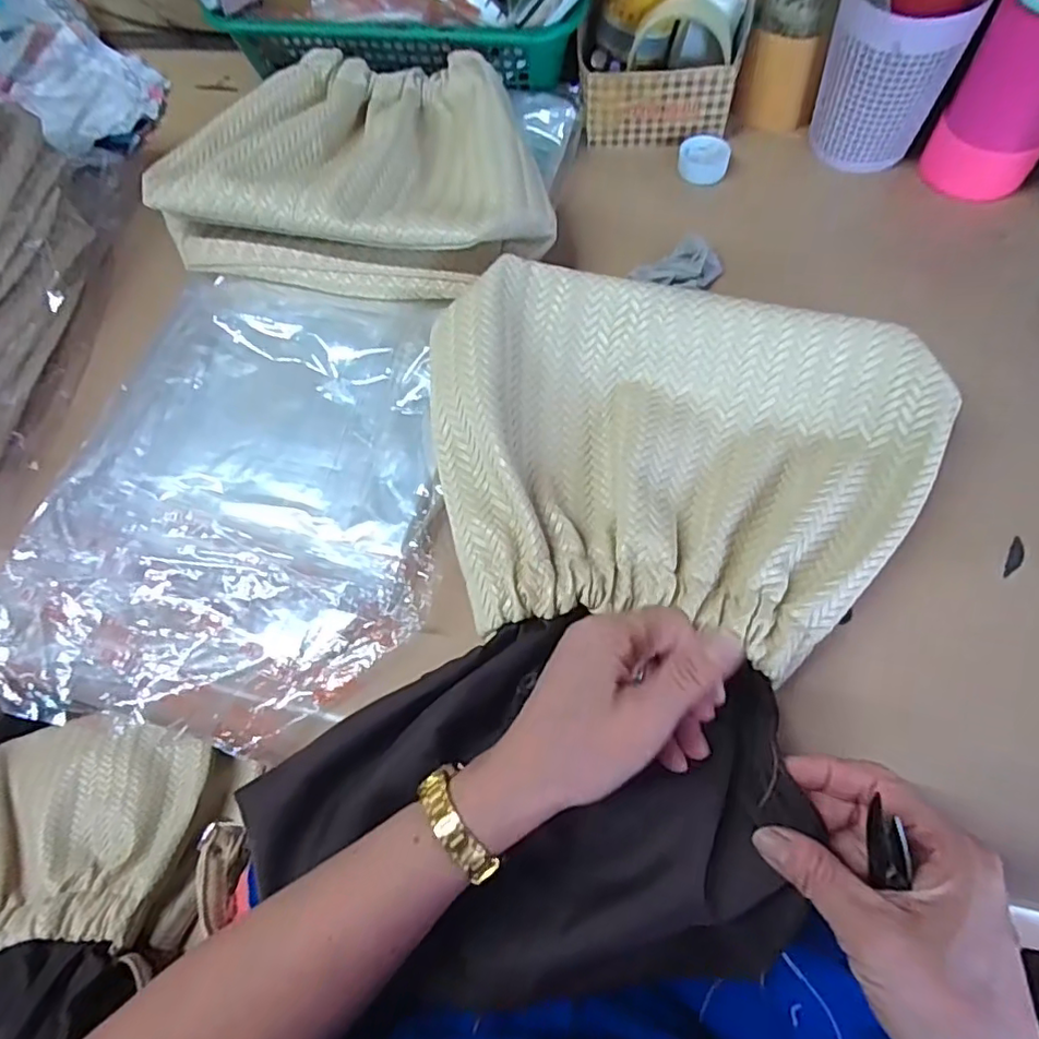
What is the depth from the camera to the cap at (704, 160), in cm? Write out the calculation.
Edge pixels: (677, 159), (731, 159)
Physical span across the view ≈ 4.6 cm
Span in pixels = 731 - 677 = 54 px
Focal length ≈ 630 px
Depth = focal length × physical span / span in pixels = 630 × 4.6 / 54 = 53.7 cm
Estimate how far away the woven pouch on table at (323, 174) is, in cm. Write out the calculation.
Edge pixels: (141, 179), (545, 185)
Physical span across the view ≈ 32.2 cm
Span in pixels = √((545 - 141)² + (185 - 179)²) = 404 px
Depth = focal length × physical span / span in pixels = 630 × 32.2 / 404 = 50.2 cm
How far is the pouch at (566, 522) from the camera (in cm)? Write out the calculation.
Edge pixels: (690, 293), (476, 1010)
Physical span across the view ≈ 41.8 cm
Span in pixels = √((690 - 476)² + (1010 - 293)²) = 748 px
Depth = focal length × physical span / span in pixels = 630 × 41.8 / 748 = 35.2 cm
